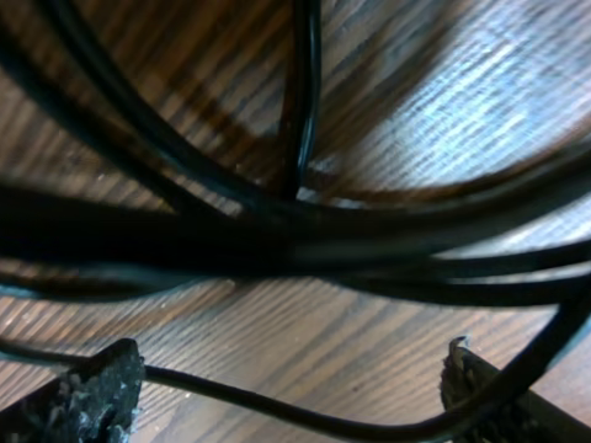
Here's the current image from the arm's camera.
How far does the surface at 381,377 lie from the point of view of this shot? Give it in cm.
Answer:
15.5 centimeters
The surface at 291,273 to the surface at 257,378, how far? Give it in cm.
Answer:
6.1 centimeters
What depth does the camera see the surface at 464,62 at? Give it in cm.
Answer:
7.5 centimeters
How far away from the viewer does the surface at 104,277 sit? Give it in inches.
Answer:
4.2 inches
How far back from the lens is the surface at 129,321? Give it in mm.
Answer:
120 millimeters
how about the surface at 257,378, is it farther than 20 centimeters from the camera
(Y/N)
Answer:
N
